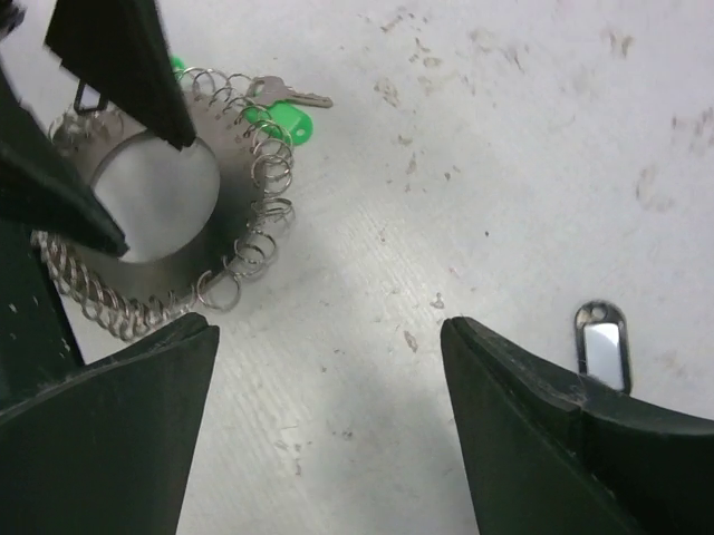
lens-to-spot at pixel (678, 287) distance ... 9.3 inches
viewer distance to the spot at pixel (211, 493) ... 9.1 inches
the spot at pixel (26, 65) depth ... 12.9 inches
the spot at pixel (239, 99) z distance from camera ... 11.6 inches
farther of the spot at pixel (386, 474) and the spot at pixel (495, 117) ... The spot at pixel (495, 117)
